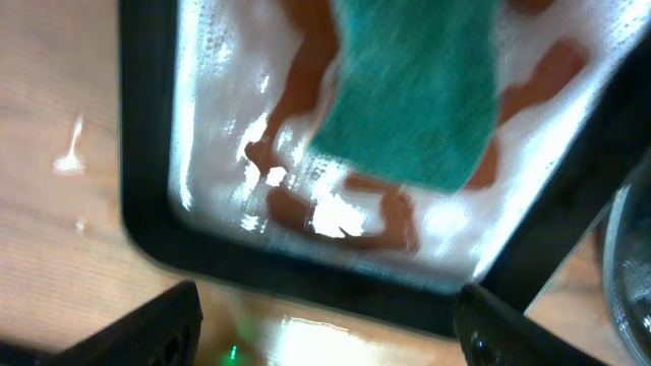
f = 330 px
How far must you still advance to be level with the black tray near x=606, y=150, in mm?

54 mm

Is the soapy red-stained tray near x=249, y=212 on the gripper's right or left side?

Left

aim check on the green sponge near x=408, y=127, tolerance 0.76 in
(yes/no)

No

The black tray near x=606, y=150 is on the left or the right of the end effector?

Right

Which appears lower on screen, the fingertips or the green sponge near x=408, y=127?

The fingertips

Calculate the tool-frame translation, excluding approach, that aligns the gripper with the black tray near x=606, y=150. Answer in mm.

Right 113 mm and up 26 mm

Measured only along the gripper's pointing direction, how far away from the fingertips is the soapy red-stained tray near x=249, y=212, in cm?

7.8 cm

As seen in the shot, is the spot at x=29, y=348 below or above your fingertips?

Below

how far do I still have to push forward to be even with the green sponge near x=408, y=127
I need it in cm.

5.1 cm

